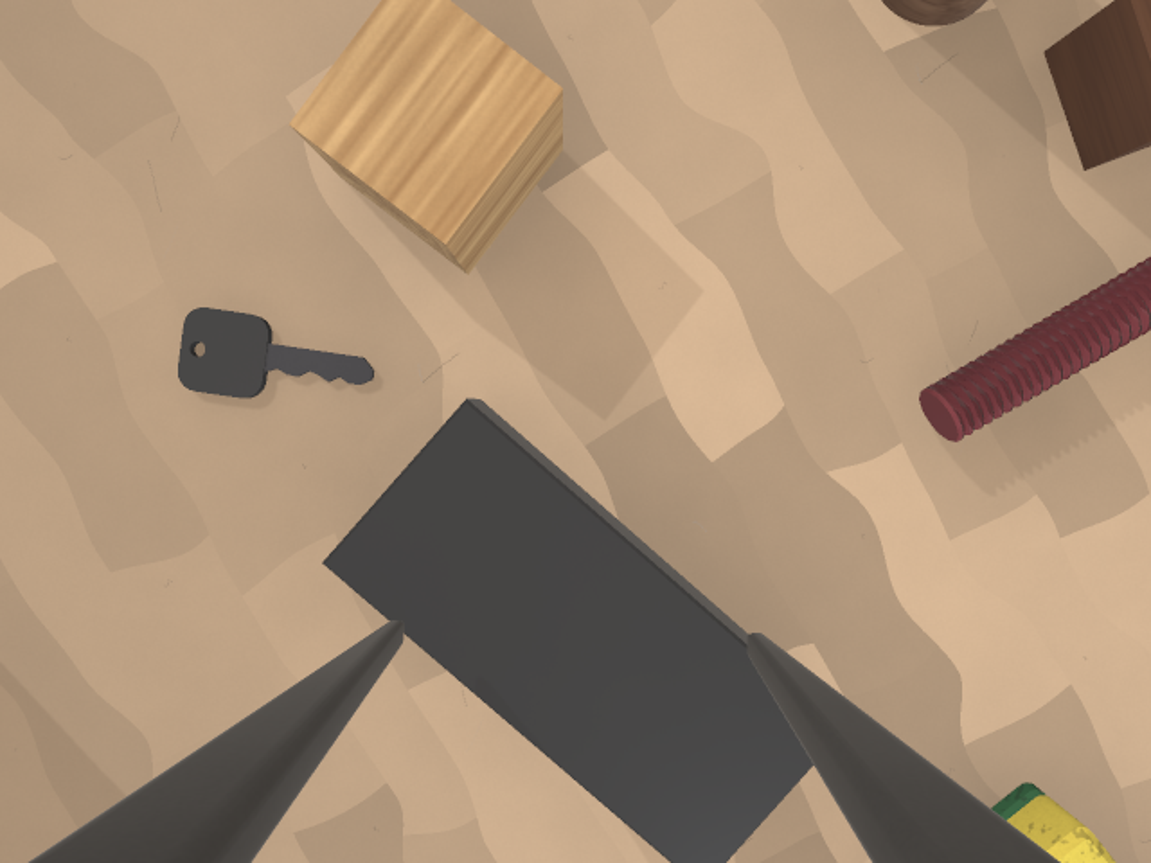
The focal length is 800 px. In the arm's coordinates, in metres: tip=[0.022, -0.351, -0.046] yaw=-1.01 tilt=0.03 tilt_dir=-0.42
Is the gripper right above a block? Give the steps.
Block: pixel (576, 637)
Where the gripper would land: (574, 614)
Error right in the picture ≈ 0.000 m
Error up in the picture ≈ -0.005 m
Picture right, in the arm's axes = (cos(yaw), sin(yaw)) = (cos(-1.01), sin(-1.01)) = (0.532, -0.847)
Picture up, in the arm's axes = (-sin(yaw), cos(yaw)) = (0.847, 0.532)
Move = error right * picture right + error up * picture up = 0.000 * (0.532, -0.847) + (-0.005) * (0.847, 0.532) = (-0.004, -0.003) m
Goal = tip + move = (0.022, -0.351) + (-0.004, -0.003) = (0.018, -0.354) m
Length of the move = sqrt((-0.004)^2 + (-0.003)^2) = 0.005 m
Lined up (within 0.02 m)? 0.005 < 0.02, so yes
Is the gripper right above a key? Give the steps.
Key: pixel (250, 356)
Where the gripper would land: (574, 614)
Error right in the picture ≈ -0.084 m
Error up in the picture ≈ 0.058 m
Picture right, in the arm's axes = (cos(yaw), sin(yaw)) = (cos(-1.01), sin(-1.01)) = (0.532, -0.847)
Picture up, in the arm's axes = (-sin(yaw), cos(yaw)) = (0.847, 0.532)
Move = error right * picture right + error up * picture up = -0.084 * (0.532, -0.847) + 0.058 * (0.847, 0.532) = (0.004, 0.102) m
Goal = tip + move = (0.022, -0.351) + (0.004, 0.102) = (0.026, -0.249) m
Length of the move = sqrt(0.004^2 + 0.102^2) = 0.102 m
Lined up (within 0.02 m)? 0.102 >= 0.02, so no
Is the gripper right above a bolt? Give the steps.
Bolt: pixel (1042, 355)
Where the gripper would land: (574, 614)
Error right in the picture ≈ 0.112 m
Error up in the picture ≈ 0.063 m
Picture right, in the arm's axes = (cos(yaw), sin(yaw)) = (cos(-1.01), sin(-1.01)) = (0.532, -0.847)
Picture up, in the arm's axes = (-sin(yaw), cos(yaw)) = (0.847, 0.532)
Move = error right * picture right + error up * picture up = 0.112 * (0.532, -0.847) + 0.063 * (0.847, 0.532) = (0.113, -0.061) m
Goal = tip + move = (0.022, -0.351) + (0.113, -0.061) = (0.135, -0.412) m
Length of the move = sqrt(0.113^2 + (-0.061)^2) = 0.128 m
Lined up (within 0.02 m)? 0.128 >= 0.02, so no
